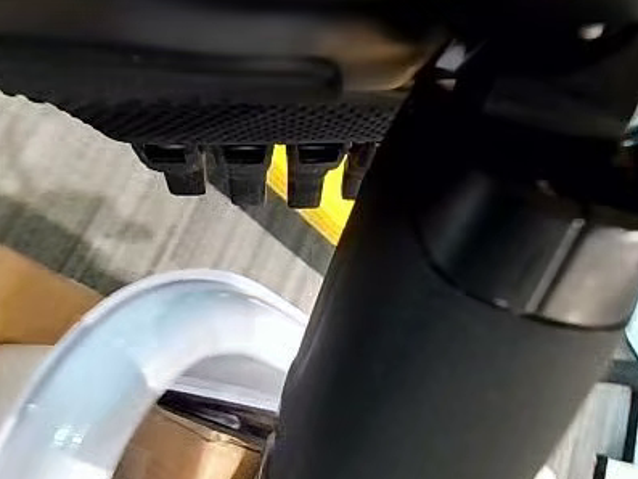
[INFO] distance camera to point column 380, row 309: 8.0 centimeters
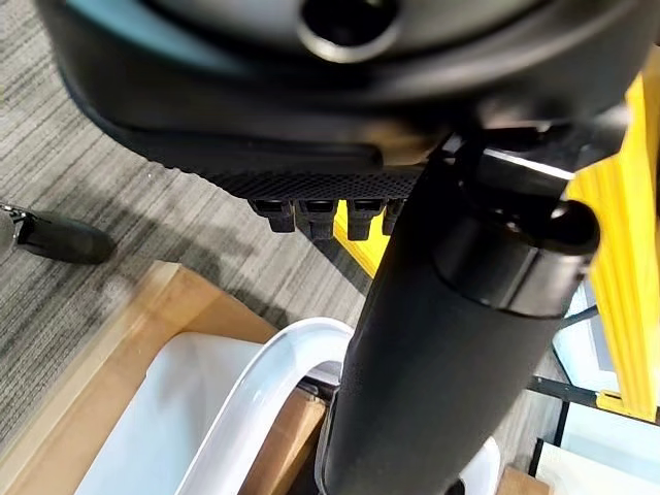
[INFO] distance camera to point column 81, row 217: 48.3 centimeters
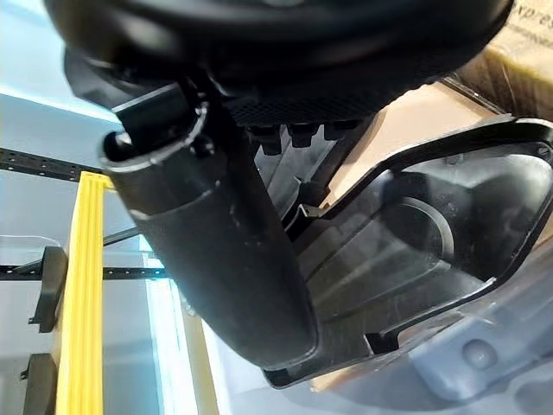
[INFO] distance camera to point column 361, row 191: 25.4 centimeters
